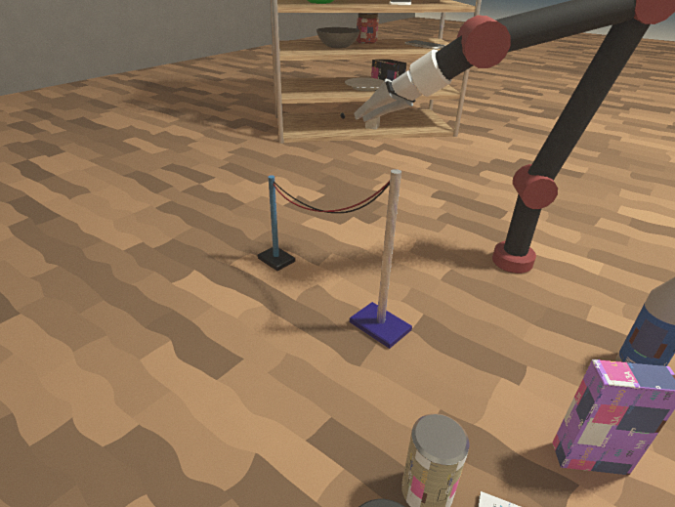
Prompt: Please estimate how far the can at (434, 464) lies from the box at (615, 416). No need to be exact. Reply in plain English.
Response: approx 24cm

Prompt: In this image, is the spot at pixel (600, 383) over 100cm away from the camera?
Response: no

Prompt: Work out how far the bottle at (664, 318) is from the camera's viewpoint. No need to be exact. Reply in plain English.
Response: Close to 70cm.

